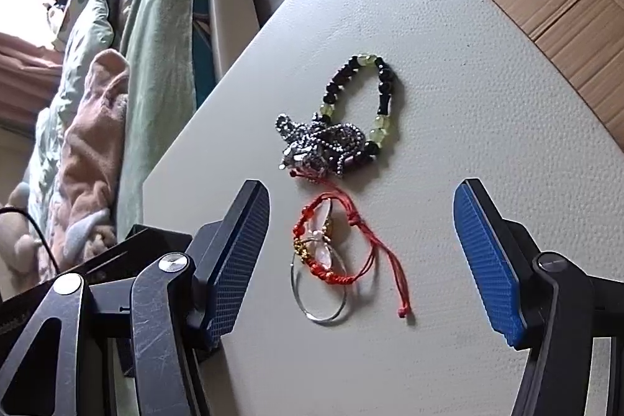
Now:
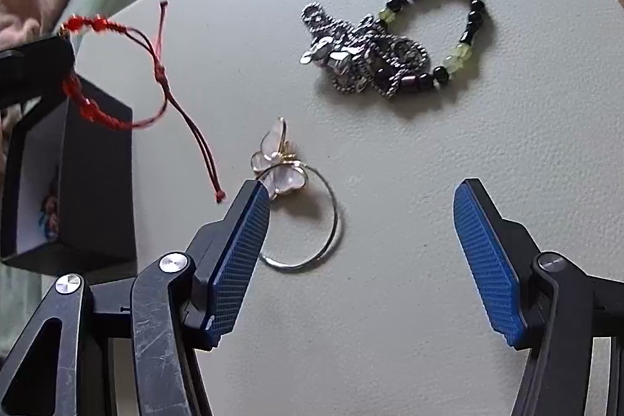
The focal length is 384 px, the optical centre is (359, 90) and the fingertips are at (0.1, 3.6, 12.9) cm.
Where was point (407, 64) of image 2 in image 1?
[347, 147]
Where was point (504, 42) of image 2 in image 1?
[415, 99]
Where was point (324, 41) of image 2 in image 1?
[290, 147]
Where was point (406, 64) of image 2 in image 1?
[346, 147]
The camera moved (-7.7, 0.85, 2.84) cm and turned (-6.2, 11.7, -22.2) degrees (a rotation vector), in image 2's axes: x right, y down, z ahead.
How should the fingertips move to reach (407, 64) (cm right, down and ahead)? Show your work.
Match in image 1: (347, 147)
Lens distortion: small
Corrected for the turn = (347, 147) rotated by (6.2, -11.7, 22.2) degrees = (256, 83)
Parallax in x = 256 - 407 = -151 px
Pixels from centre = 256 - 359 = -103 px
Depth = (focal length · move right - pixels from centre · move ahead) / parallax = (384 · (-7.7) - (-103) · 2.84) / (-151) = (-2956.8 - (-292.52)) / (-151) = -2664.28 / (-151) = 17.6 cm
Right of the camera = (x - centre x) · depth / focal length = (407 - 359) · 17.6 / 384 = 2.2 cm
Down from the camera = (y - centre y) · depth / focal length = (64 - 90) · 17.6 / 384 = -1.2 cm
Offset = (right, down, depth) - fingertips = (2.2, -1.2, 17.6) - (0.1, 3.6, 12.9) = (2.1, -4.8, 4.7) cm
Is that point where the fingertips would close? no
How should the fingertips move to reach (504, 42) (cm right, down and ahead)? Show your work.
Match in image 1: (415, 99)
Lens distortion: small
Corrected for the turn = (415, 99) rotated by (6.2, -11.7, 22.2) degrees = (339, 64)
Parallax in x = 339 - 504 = -165 px
Pixels from centre = 339 - 359 = -20 px
Depth = (focal length · move right - pixels from centre · move ahead) / parallax = (384 · (-7.7) - (-20) · 2.84) / (-165) = (-2956.8 - (-56.8)) / (-165) = -2900 / (-165) = 17.6 cm
Right of the camera ≈ 7.1 cm
Down from the camera ≈ -2.3 cm
Offset = (right, down, depth) - fingertips = (7.1, -2.3, 17.6) - (0.1, 3.6, 12.9) = (7.0, -5.9, 4.7) cm
Is that point where the fingertips would close? no
